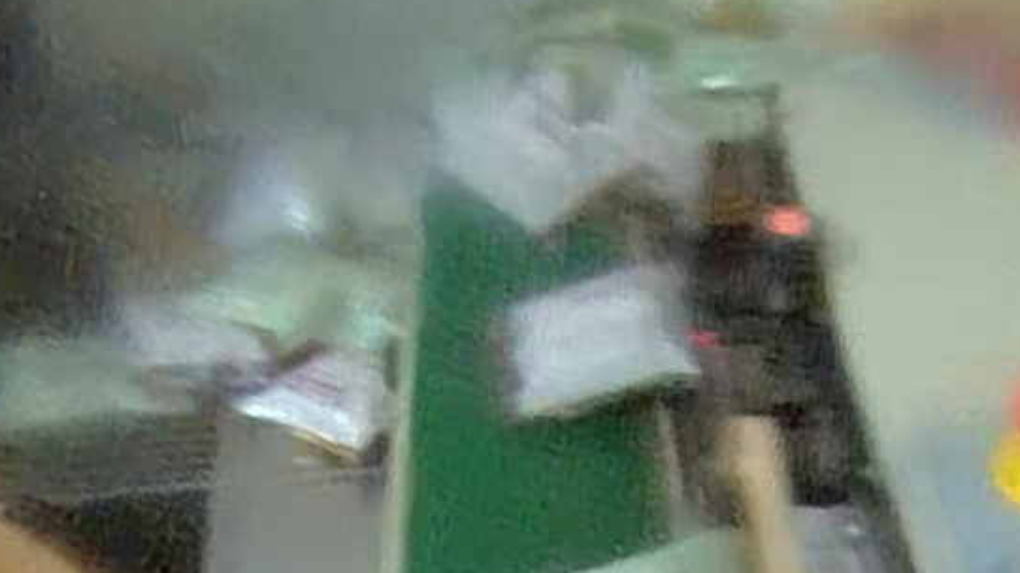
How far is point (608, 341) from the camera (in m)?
0.725
